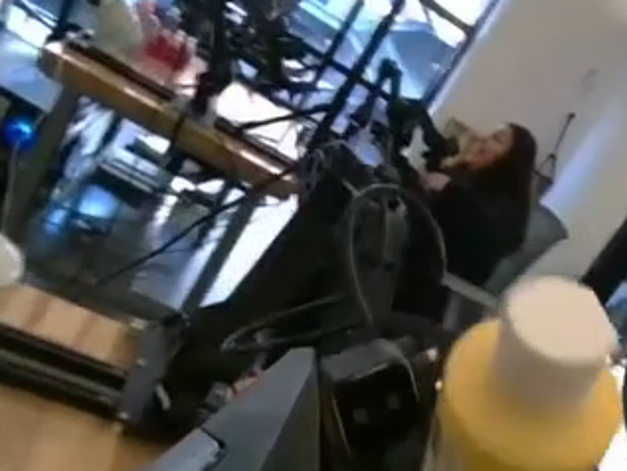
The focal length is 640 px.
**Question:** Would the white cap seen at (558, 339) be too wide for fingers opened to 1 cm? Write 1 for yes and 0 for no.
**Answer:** 1

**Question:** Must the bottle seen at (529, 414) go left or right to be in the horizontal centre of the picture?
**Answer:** left

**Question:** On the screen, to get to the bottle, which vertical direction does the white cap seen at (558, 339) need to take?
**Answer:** down

